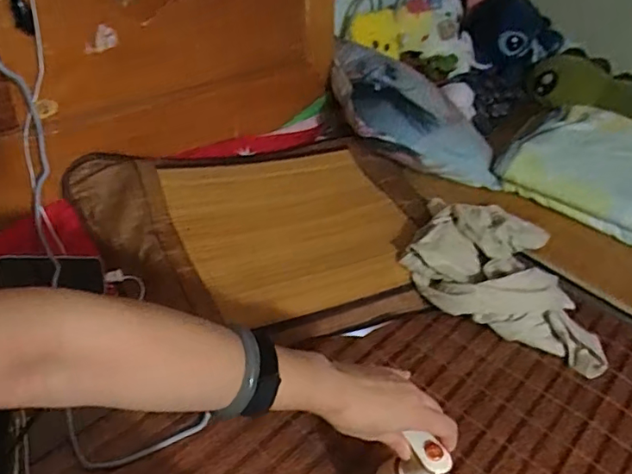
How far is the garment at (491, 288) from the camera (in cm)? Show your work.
Opposite edges: (399, 260), (608, 363)
True size ≈ 38.4 cm
Size in pixels = √((608 − 399)² + (363 − 260)²) = 233 px
Focal length ≈ 550 px
Distance = focal length × true size / size in pixels = 550 × 38.4 / 233 = 90.6 cm
